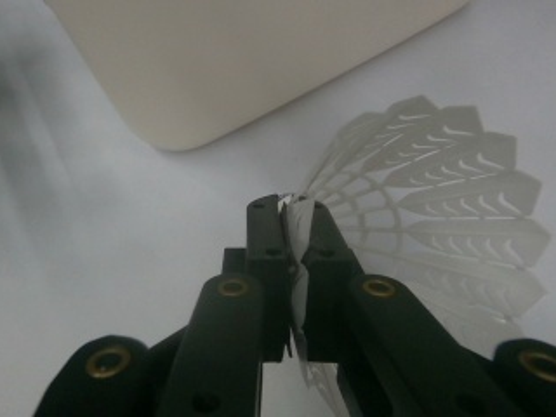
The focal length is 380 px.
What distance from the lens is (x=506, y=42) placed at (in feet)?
0.809

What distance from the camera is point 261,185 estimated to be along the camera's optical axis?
207mm

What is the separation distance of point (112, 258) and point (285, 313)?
14.1 centimetres

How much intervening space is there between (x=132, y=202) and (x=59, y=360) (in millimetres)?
85

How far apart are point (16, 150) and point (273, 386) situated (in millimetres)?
198

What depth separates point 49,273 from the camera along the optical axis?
186 millimetres

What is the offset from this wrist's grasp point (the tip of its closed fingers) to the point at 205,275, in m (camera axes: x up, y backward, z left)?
(-0.027, -0.074, 0.036)

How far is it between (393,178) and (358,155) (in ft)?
0.054

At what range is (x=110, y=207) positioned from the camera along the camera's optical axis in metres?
0.201

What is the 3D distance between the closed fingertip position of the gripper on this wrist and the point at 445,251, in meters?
0.079

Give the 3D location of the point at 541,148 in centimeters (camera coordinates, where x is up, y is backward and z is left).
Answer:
(3.3, -21.8, -14.3)

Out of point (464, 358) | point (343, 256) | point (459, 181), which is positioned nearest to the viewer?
point (464, 358)

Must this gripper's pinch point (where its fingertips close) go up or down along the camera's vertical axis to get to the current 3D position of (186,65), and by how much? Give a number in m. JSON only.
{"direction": "up", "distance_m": 0.063}

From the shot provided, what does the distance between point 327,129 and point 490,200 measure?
9.6 cm

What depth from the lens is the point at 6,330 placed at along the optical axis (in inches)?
6.88

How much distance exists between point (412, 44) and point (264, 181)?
0.133 meters

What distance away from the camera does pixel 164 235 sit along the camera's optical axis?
19.5 centimetres

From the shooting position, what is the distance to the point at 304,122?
222 mm

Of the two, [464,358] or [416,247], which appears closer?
[464,358]

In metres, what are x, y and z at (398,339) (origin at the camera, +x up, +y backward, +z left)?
(-0.020, -0.059, -0.018)

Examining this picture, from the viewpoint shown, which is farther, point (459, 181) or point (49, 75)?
point (49, 75)

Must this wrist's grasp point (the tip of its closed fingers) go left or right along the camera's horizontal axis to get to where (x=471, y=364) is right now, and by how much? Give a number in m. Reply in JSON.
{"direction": "right", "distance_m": 0.028}

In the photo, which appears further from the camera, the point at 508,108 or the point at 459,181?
the point at 508,108

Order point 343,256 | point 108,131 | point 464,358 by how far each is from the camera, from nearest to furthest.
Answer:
point 464,358 < point 343,256 < point 108,131

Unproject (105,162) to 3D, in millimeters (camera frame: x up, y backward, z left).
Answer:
(27, -211, 100)

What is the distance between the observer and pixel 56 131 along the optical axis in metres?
0.219

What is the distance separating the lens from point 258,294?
70mm
